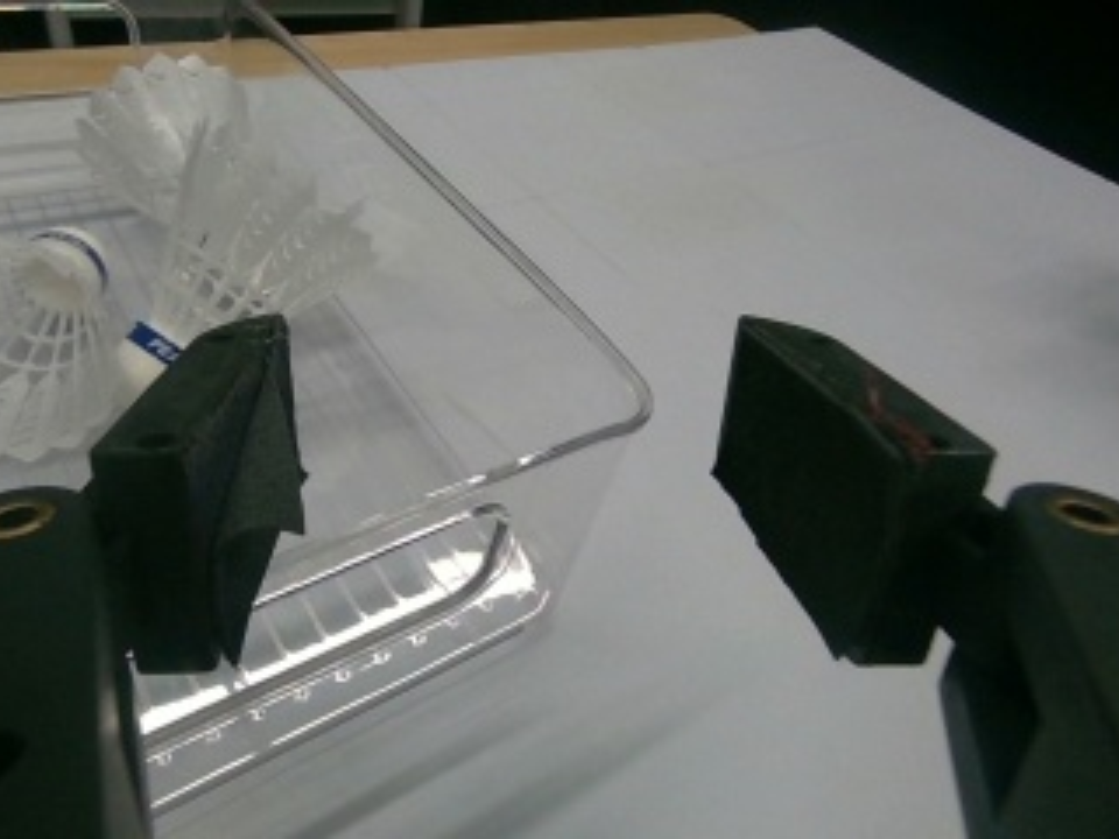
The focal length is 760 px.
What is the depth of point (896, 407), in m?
0.084
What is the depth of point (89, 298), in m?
0.232
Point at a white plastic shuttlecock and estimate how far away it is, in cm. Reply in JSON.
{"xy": [141, 124], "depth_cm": 25.0}
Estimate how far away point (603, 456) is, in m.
0.149
